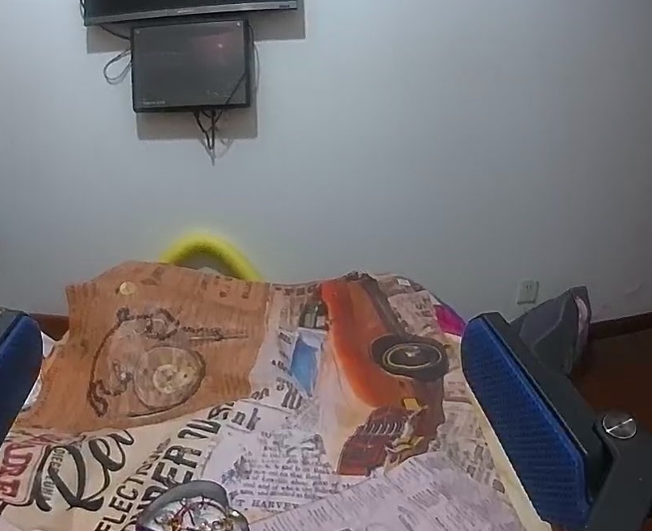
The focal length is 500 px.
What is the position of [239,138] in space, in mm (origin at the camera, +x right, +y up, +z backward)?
(-285, 417, -1595)

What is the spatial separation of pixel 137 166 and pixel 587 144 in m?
1.66

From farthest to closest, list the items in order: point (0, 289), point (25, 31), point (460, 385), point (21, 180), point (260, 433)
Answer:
point (0, 289) → point (21, 180) → point (25, 31) → point (460, 385) → point (260, 433)

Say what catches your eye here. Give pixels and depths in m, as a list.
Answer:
- cloth [343, 517]: 0.461 m
- heart-shaped tin [194, 528]: 0.402 m

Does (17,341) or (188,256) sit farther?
(188,256)

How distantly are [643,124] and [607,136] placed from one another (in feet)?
0.68

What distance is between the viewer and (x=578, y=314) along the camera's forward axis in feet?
5.24

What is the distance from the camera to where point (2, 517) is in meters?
0.38

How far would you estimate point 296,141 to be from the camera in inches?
63.41

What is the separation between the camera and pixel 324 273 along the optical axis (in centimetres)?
176.8

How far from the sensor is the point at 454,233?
175.6 cm

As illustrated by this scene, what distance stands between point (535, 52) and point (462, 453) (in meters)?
1.49

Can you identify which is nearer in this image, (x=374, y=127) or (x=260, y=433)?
(x=260, y=433)

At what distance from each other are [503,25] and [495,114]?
1.039ft

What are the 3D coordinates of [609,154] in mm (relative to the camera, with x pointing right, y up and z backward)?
(1131, 373, -1703)

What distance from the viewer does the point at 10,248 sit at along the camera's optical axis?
1655 millimetres

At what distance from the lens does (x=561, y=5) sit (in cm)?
151.3

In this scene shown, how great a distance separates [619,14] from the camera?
153.1 centimetres
